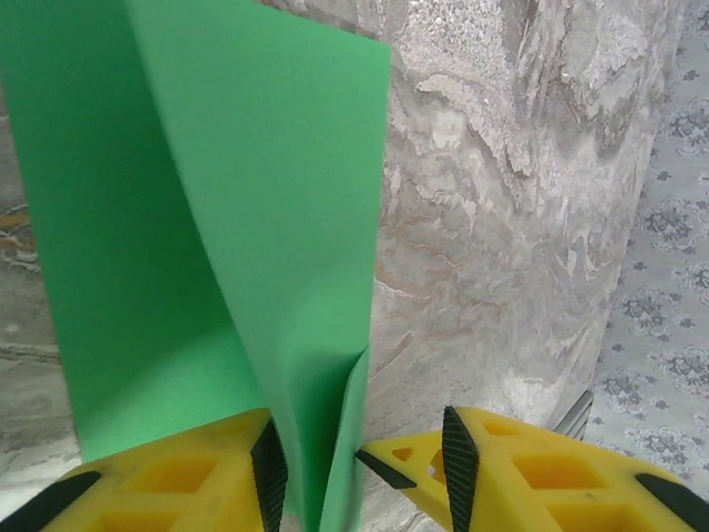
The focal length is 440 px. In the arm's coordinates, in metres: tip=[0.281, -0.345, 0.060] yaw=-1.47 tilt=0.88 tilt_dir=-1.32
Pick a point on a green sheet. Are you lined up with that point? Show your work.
Green sheet: pixel (249, 238)
Going straight down, the gripper lands at: (249, 364)
Gap right in the picture ≈ 0.004 m
Gap up in the picture ≈ 0.035 m
Picture right, in the arm's axes = (cos(yaw), sin(yaw)) = (cos(-1.47), sin(-1.47)) = (0.101, -0.995)
Picture up, in the arm's axes = (-sin(yaw), cos(yaw)) = (0.995, 0.101)
Move = gap right · picture right + gap up · picture up = 0.004 · (0.101, -0.995) + 0.035 · (0.995, 0.101) = (0.035, 0.000) m
Target = tip + move = (0.281, -0.345) + (0.035, 0.000) = (0.316, -0.345) m
Distance to move = √(0.035² + 0.000²) = 0.035 m
Lined up (within 0.02 m)? 0.035 ≥ 0.02, so no
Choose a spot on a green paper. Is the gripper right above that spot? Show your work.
Green paper: pixel (271, 96)
Going straight down, the gripper lands at: (249, 364)
Gap right in the picture ≈ 0.013 m
Gap up in the picture ≈ 0.068 m
Picture right, in the arm's axes = (cos(yaw), sin(yaw)) = (cos(-1.47), sin(-1.47)) = (0.101, -0.995)
Picture up, in the arm's axes = (-sin(yaw), cos(yaw)) = (0.995, 0.101)
Move = gap right · picture right + gap up · picture up = 0.013 · (0.101, -0.995) + 0.068 · (0.995, 0.101) = (0.069, -0.006) m
Target = tip + move = (0.281, -0.345) + (0.069, -0.006) = (0.350, -0.351) m
Distance to move = √(0.069² + (-0.006)²) = 0.069 m
Lined up (within 0.02 m)? 0.069 ≥ 0.02, so no
